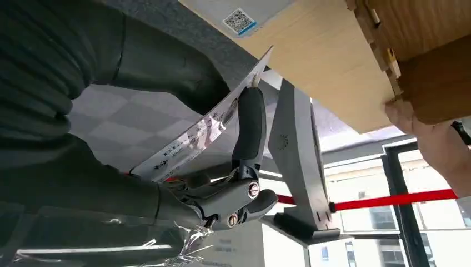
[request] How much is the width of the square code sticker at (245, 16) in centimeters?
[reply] 2.3
